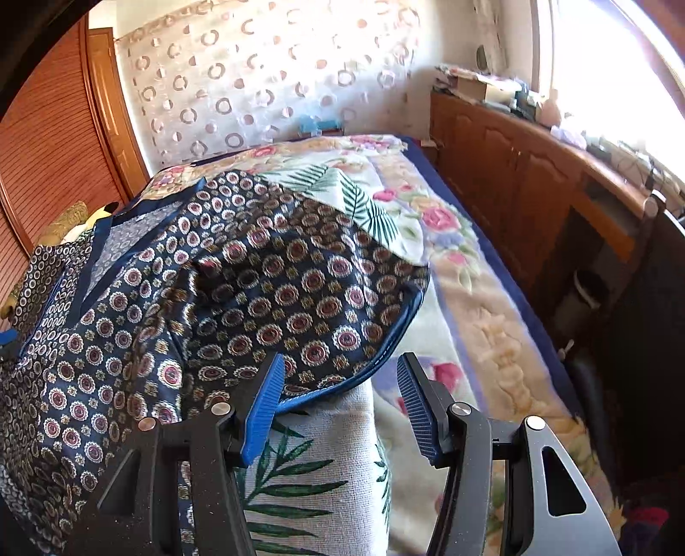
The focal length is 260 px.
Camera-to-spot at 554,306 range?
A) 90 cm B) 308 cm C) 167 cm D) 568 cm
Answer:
A)
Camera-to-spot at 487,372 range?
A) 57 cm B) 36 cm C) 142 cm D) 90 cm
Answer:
B)
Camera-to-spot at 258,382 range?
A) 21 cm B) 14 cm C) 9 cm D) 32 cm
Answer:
C)
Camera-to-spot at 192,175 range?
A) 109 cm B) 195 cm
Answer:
A)
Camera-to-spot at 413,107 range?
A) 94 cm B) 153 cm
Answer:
B)
